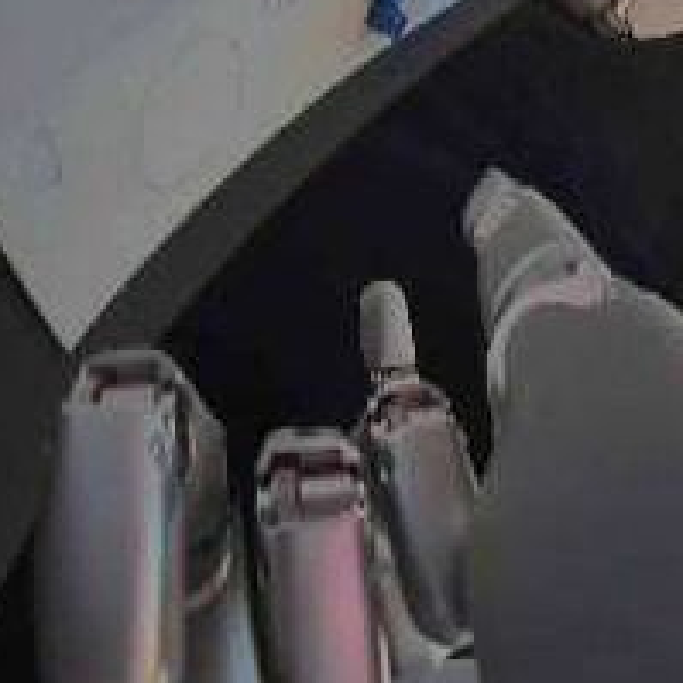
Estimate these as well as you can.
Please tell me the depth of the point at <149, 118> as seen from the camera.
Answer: approx. 0.186 m
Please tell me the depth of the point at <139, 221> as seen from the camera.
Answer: approx. 0.218 m
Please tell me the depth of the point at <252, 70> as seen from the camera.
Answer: approx. 0.223 m
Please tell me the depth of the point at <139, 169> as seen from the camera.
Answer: approx. 0.198 m
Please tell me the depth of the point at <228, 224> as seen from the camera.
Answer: approx. 0.333 m
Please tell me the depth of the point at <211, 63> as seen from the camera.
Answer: approx. 0.196 m
